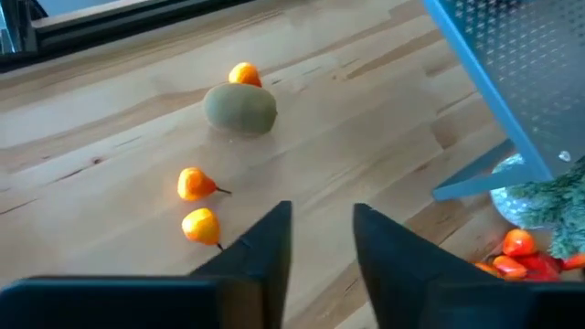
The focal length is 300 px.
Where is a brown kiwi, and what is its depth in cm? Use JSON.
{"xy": [239, 109], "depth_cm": 27.3}
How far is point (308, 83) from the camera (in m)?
0.35
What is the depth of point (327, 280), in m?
0.30
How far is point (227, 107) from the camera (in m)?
0.27
